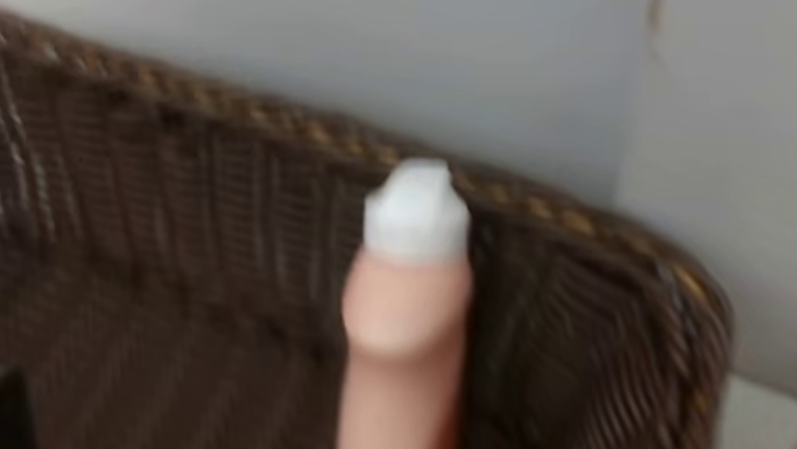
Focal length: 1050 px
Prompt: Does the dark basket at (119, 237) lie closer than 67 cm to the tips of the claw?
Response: Yes.

